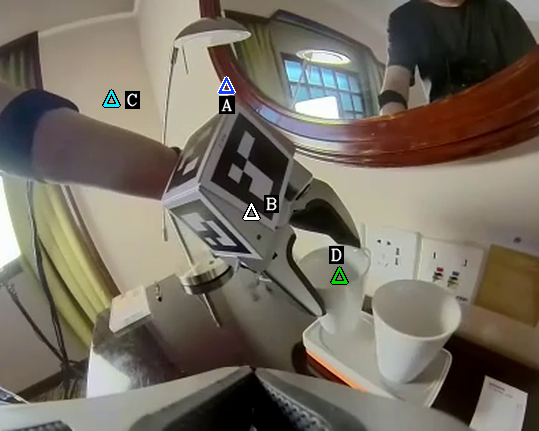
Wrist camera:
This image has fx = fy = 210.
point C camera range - 92.1 centimetres
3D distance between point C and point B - 133.7 centimetres
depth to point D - 22.6 centimetres
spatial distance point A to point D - 51.0 centimetres
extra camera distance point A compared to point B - 36.1 centimetres
